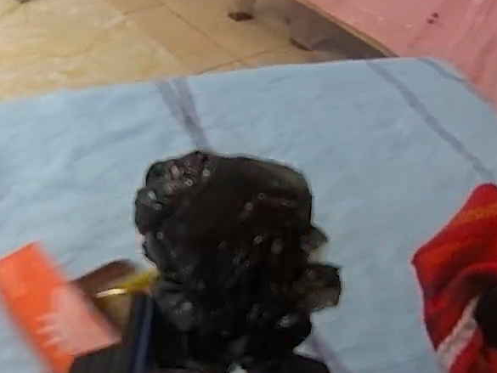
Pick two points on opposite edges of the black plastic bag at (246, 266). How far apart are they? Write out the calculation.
Real span ≈ 3.8 cm
Opposite edges: (155, 299), (325, 239)
Span in the image = √((325 - 155)² + (299 - 239)²) = 180 px
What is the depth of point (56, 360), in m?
0.174
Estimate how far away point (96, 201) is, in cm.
26.0
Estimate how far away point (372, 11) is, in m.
1.469
